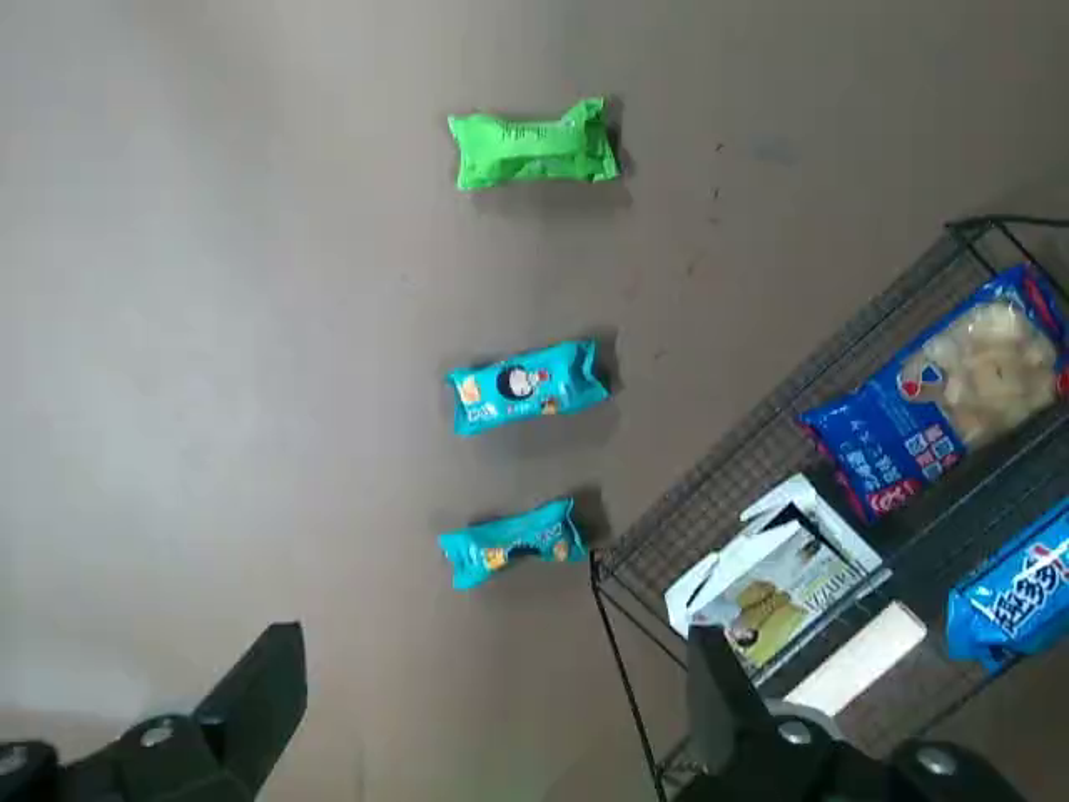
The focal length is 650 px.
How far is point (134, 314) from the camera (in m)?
0.565
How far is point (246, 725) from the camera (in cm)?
11.0
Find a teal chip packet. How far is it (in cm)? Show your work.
Pixel: (480, 550)
Edge pixels: (451, 562), (575, 528)
Size in the image = √((575 − 451)² + (562 − 528)²) = 129 px
Real size ≈ 10.8 cm
Distance = focal length × real size ÷ size in the image = 650 × 10.8 ÷ 129 = 54.4 cm
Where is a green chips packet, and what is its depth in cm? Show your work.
Pixel: (503, 151)
Edge pixels: (459, 156), (607, 138)
Size in the image = √((607 − 459)² + (156 − 138)²) = 149 px
Real size ≈ 11.4 cm
Distance = focal length × real size ÷ size in the image = 650 × 11.4 ÷ 149 = 49.7 cm
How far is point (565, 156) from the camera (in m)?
0.474
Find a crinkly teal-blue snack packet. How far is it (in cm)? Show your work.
Pixel: (552, 380)
Edge pixels: (455, 401), (593, 372)
Size in the image = √((593 − 455)² + (401 − 372)²) = 141 px
Real size ≈ 11.3 cm
Distance = focal length × real size ÷ size in the image = 650 × 11.3 ÷ 141 = 52.1 cm
